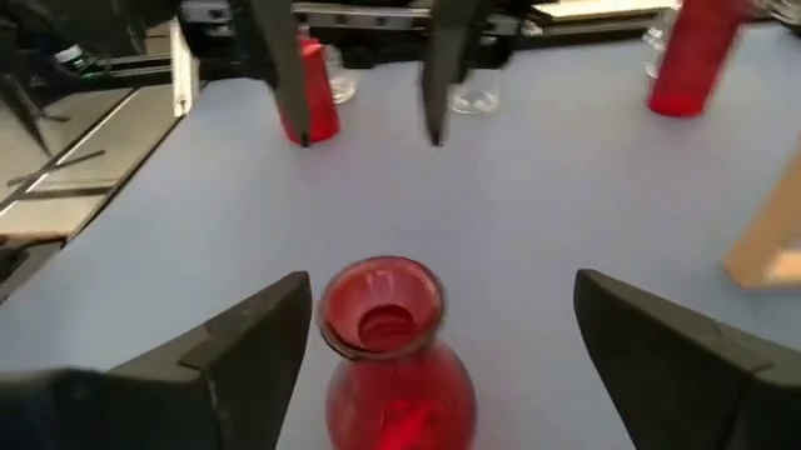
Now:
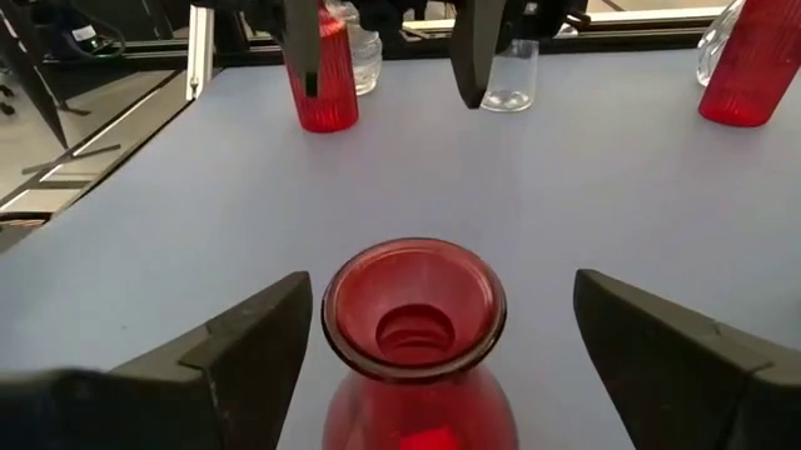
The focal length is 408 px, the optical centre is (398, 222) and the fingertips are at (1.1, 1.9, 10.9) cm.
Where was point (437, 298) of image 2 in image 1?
[400, 299]
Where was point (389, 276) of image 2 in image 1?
[365, 286]
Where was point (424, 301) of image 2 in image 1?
[391, 302]
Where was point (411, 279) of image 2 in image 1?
[380, 287]
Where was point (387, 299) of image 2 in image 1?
[364, 302]
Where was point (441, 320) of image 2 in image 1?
[405, 315]
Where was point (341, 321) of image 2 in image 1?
[330, 322]
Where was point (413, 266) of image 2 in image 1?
[382, 278]
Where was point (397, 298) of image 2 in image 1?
[371, 301]
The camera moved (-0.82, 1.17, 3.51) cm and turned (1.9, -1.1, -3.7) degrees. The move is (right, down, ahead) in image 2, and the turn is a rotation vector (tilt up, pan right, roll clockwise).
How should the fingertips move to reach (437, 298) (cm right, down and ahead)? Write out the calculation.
Match in image 1: (400, 299)
Lens distortion: small
Corrected for the turn = (400, 299) rotated by (-1.9, 1.1, 3.7) degrees = (402, 313)
Disparity in x = 402 − 437 = -35 px
Pixels from centre = 402 − 398 = 4 px
Depth = (focal length × move right − pixels from centre × move ahead) ÷ disparity = (408 × (-0.82) − 4 × 3.51) ÷ (-35) = (-334.56 − 14.04) ÷ (-35) = -348.6 ÷ (-35) = 10.0 cm
Right of the camera = (x − centre x) × depth ÷ focal length = (437 − 398) × 10.0 ÷ 408 = 1.0 cm
Down from the camera = (y − centre y) × depth ÷ focal length = (298 − 222) × 10.0 ÷ 408 = 1.9 cm
From the fingertips = (right, down, depth) − fingertips = (1.0, 1.9, 10.0) − (1.1, 1.9, 10.9) = (-0.1, 0.0, -0.9) cm
Between the fingers? yes
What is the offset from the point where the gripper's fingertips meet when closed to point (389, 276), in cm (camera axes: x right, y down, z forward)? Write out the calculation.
Match in image 1: (365, 286)
Lens distortion: small
Corrected for the turn = (365, 286) rotated by (-1.9, 1.1, 3.7) degrees = (368, 298)
Disparity in y = 298 − 276 = 22 px
Pixels from centre = 298 − 222 = 76 px
Depth = (focal length × move down − pixels from centre × move ahead) ÷ disparity = (408 × 1.17 − 76 × 3.51) ÷ 22 = (477.36 − 266.76) ÷ 22 = 210.6 ÷ 22 = 9.6 cm
Right of the camera = (x − centre x) × depth ÷ focal length = (389 − 398) × 9.6 ÷ 408 = -0.2 cm
Down from the camera = (y − centre y) × depth ÷ focal length = (276 − 222) × 9.6 ÷ 408 = 1.3 cm
From the fingertips = (right, down, depth) − fingertips = (-0.2, 1.3, 9.6) − (1.1, 1.9, 10.9) = (-1.3, -0.6, -1.3) cm
Between the fingers? maybe
